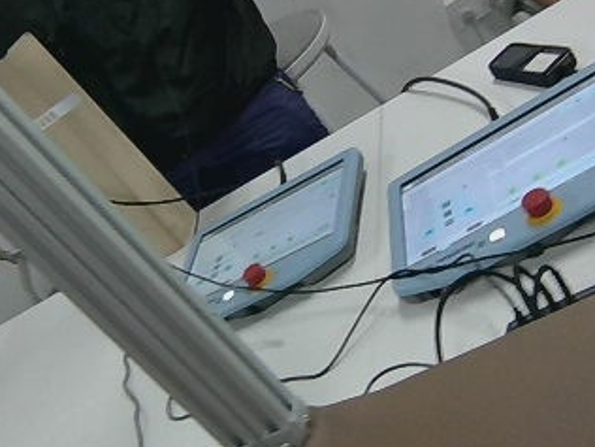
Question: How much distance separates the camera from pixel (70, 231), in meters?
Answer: 0.57m from the camera.

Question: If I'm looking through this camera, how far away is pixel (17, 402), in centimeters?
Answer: Approximately 135cm.

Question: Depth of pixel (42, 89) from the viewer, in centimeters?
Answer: I'd estimate 126cm.

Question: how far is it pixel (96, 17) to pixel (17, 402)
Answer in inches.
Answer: Just about 25in.

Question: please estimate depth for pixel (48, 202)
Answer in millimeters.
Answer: It's 554mm away.

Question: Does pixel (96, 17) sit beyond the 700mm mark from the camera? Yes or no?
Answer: yes

